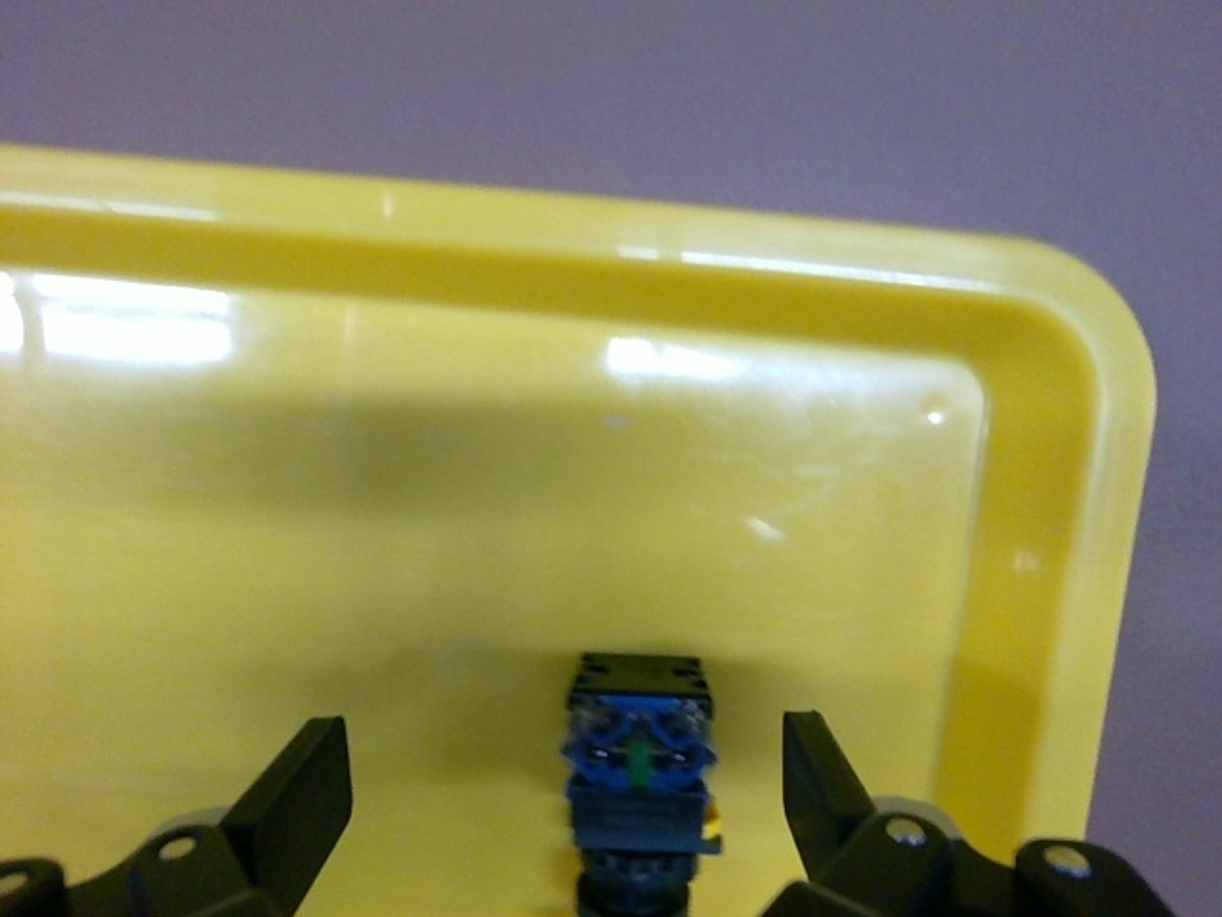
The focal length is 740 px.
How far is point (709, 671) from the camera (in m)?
0.197
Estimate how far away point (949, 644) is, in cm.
19.3
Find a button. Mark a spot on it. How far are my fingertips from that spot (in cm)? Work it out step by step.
Where the fingertips would meet: at (566, 730), depth ≈ 16.4 cm
Button: at (642, 753), depth ≈ 17.0 cm
Ahead = object depth - fingertip depth = 17.0 - 16.4 = 0.6 cm
Right of the fingertips ≈ 1.7 cm
Down from the fingertips ≈ 0.8 cm
Straight-line distance = √(ahead² + right² + down²) = √(0.6² + 1.7² + 0.8²) = 2.0 cm
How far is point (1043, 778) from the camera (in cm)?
16.8
